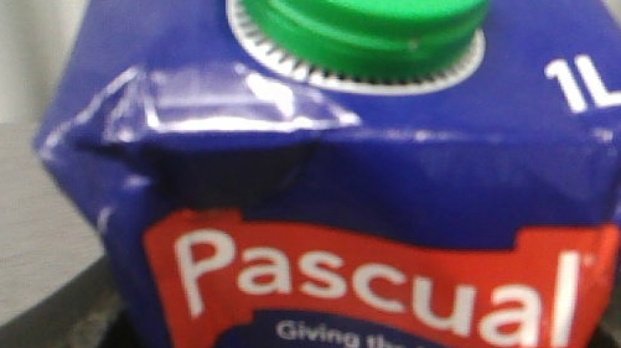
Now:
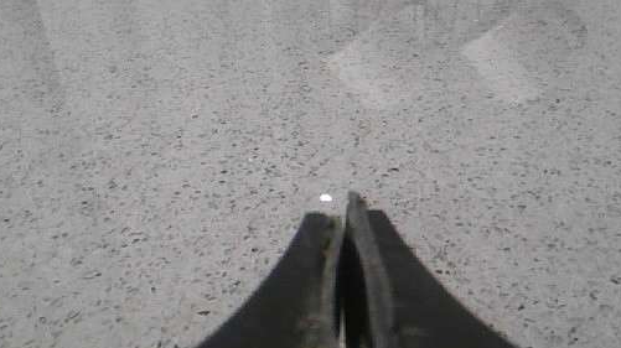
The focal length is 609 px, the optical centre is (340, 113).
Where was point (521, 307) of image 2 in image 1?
out of view
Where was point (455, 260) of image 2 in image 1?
out of view
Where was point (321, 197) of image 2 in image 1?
out of view
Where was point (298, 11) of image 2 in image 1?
out of view
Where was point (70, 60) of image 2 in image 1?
out of view
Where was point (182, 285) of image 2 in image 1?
out of view
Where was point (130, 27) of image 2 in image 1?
out of view
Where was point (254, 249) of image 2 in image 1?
out of view
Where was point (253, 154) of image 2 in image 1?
out of view
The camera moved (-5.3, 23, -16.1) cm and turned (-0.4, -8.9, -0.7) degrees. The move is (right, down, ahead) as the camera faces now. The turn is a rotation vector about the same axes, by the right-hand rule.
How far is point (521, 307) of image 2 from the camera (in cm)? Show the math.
Match in image 1: out of view, so can't triangulate
Estimated depth ≈ 19.1 cm
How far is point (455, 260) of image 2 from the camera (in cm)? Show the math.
Match in image 1: out of view, so can't triangulate
Estimated depth ≈ 20.9 cm
